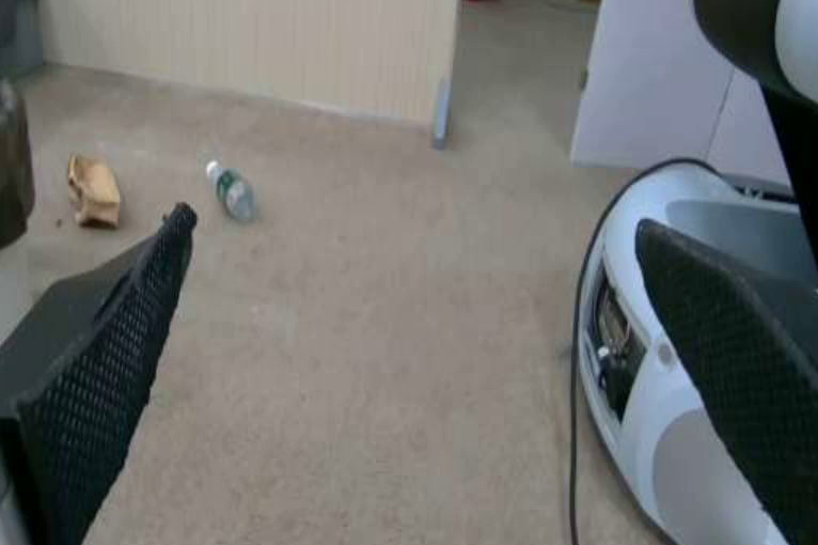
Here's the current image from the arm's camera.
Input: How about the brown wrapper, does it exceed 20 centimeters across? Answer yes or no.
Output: No.
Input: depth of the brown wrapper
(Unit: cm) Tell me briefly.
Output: Depth: 99.5 centimeters.
